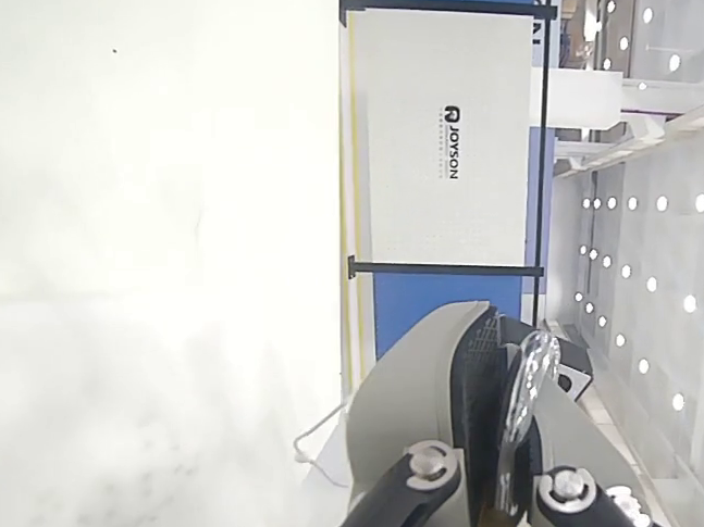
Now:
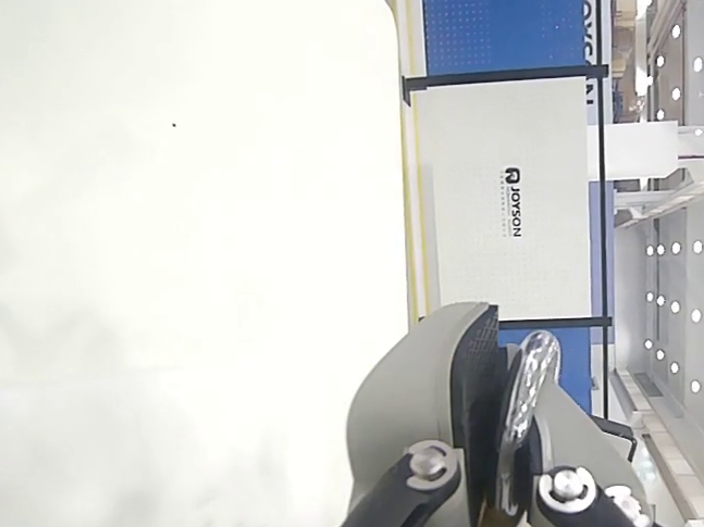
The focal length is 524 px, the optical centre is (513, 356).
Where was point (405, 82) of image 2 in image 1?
[342, 0]
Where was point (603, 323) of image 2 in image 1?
[535, 273]
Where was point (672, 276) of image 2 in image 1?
[606, 230]
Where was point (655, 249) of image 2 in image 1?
[592, 202]
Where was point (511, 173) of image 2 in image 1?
[451, 111]
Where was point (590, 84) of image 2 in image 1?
[537, 23]
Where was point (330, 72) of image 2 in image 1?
out of view
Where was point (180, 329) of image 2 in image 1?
[122, 255]
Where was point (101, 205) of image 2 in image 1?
[48, 128]
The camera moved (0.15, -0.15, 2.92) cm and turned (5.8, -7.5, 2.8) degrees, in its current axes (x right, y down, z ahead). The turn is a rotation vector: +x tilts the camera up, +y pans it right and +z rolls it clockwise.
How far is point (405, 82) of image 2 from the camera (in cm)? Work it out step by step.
Match in image 1: (342, 0)
Lens distortion: too large to triangulate
Depth by eye ~ 275.5 cm
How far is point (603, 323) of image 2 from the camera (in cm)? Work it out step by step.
Match in image 1: (535, 273)
Lens distortion: small
Corrected for the turn = (535, 273) rotated by (-5.8, 7.5, -2.8) degrees = (601, 323)
Disparity in x = 601 - 603 = -2 px, too small to triangulate
Depth by eye ~ 290.0 cm
